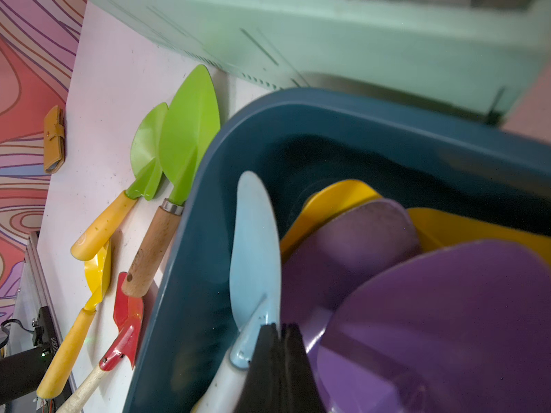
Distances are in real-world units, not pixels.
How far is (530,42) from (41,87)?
0.69 m

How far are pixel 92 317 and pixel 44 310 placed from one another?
9.53 inches

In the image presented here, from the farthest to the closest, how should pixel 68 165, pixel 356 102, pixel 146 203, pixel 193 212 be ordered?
pixel 68 165 > pixel 146 203 > pixel 193 212 > pixel 356 102

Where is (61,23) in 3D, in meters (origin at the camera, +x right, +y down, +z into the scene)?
(-0.401, -0.322, 0.451)

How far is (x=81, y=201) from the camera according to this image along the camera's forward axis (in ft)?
1.28

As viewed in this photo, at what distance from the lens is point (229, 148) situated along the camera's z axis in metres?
0.11

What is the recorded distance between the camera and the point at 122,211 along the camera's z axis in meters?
0.28

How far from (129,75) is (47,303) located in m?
0.45

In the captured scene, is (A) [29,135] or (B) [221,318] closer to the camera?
(B) [221,318]

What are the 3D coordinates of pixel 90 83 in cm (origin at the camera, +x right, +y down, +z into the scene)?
(-30.3, -18.9, 39.2)

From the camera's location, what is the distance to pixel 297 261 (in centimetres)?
10.4

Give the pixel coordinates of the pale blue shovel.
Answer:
[255, 243]

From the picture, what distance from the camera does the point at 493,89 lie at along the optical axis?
46 millimetres

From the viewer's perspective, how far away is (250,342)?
4.72 inches

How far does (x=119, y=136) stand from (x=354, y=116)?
347mm

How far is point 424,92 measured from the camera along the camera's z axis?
0.198 feet

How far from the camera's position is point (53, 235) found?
1.532ft

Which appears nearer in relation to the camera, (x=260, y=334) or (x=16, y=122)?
(x=260, y=334)
